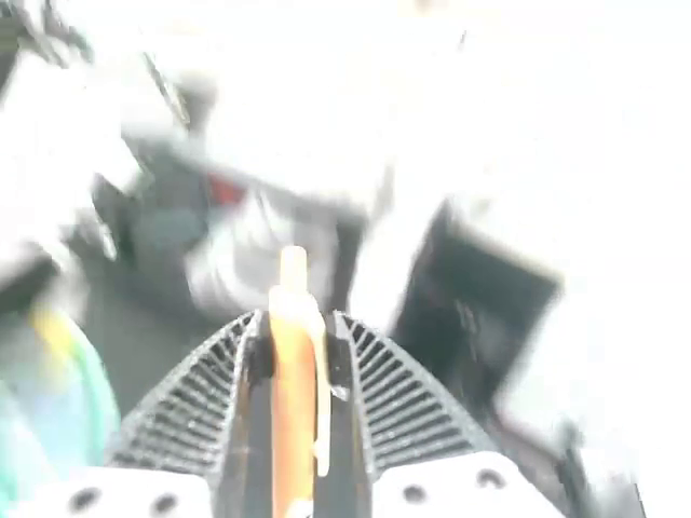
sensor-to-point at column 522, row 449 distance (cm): 169.6
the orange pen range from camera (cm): 12.8
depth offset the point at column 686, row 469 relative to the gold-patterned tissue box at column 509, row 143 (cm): Not in the image.
